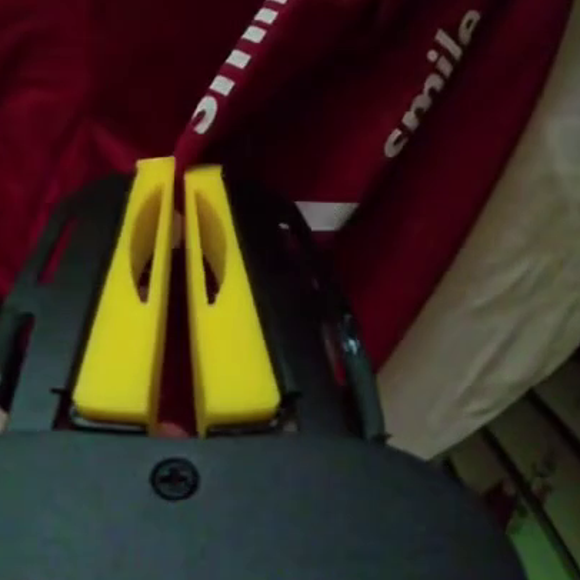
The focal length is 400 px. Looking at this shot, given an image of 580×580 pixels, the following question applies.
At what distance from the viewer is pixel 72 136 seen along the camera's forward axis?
0.503 feet

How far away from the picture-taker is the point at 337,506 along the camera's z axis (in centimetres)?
5.6

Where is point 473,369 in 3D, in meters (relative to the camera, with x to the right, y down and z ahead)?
(0.112, 0.052, 0.241)

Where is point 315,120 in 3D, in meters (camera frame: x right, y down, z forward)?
(0.012, -0.067, 0.153)

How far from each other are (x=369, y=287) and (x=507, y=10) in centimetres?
14.8

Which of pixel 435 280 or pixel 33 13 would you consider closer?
pixel 33 13

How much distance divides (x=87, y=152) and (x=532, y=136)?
225mm

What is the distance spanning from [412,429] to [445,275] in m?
0.103

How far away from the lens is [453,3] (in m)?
0.138

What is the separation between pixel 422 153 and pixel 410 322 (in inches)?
3.33

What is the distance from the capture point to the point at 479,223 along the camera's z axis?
0.663ft

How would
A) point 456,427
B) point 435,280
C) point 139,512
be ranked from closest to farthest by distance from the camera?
point 139,512 < point 435,280 < point 456,427

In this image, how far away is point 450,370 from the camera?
0.783 feet

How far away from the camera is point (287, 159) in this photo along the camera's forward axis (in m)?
0.157

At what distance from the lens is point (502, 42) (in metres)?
0.154

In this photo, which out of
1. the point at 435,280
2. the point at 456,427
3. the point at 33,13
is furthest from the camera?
the point at 456,427

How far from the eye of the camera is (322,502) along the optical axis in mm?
56

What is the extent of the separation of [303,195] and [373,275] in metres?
0.056

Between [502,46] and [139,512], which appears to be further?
[502,46]

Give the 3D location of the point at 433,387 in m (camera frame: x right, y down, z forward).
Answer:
(0.087, 0.061, 0.242)

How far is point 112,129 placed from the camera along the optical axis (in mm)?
150

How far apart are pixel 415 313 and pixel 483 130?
0.307 feet

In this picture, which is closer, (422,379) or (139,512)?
(139,512)
